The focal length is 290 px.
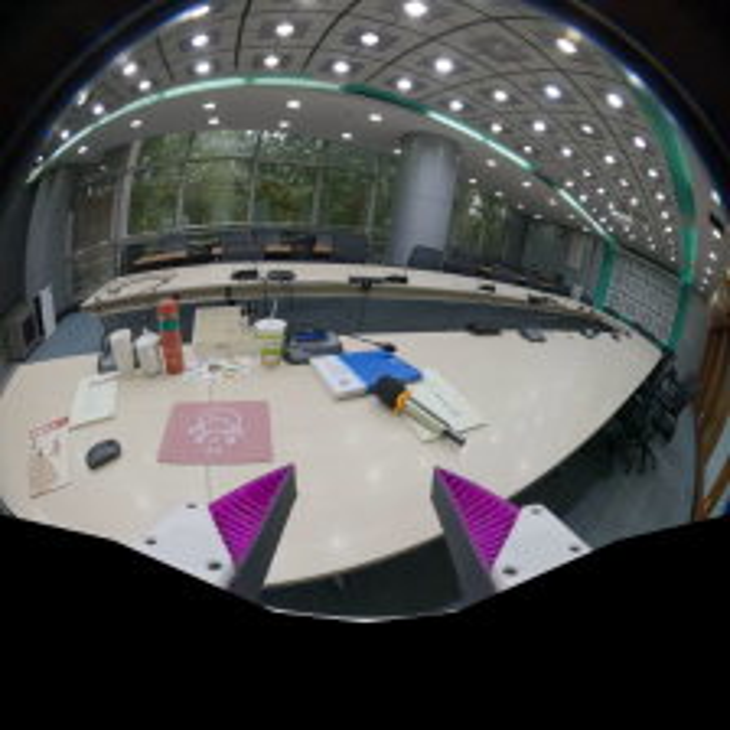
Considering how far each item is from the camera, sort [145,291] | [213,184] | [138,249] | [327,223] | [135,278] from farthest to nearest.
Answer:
[327,223] → [213,184] → [138,249] → [135,278] → [145,291]

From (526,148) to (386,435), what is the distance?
526.6cm

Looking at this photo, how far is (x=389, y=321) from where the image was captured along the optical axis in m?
3.779

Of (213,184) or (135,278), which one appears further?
(213,184)

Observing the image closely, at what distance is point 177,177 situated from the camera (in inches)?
132.57

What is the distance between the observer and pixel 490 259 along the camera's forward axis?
25.975 feet

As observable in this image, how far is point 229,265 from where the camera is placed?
233.5 centimetres

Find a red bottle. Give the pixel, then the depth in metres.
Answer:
(167, 340), 0.669 metres

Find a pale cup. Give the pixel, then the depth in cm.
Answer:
(272, 337), 78.7 cm

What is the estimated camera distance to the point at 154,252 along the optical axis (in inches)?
150.32

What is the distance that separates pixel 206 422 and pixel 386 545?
0.470m

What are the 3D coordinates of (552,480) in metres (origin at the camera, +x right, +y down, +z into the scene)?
(1.260, 0.786, 1.490)

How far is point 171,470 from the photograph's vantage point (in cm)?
43.2

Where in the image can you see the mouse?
[102, 454]

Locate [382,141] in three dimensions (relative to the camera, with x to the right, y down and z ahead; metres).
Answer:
(0.335, -4.266, 4.214)

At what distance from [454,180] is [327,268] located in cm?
310.0

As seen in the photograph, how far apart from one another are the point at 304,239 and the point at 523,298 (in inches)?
105.13

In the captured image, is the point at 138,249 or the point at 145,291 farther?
the point at 138,249

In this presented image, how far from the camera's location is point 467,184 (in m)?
6.152

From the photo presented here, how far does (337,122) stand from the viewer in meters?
3.413
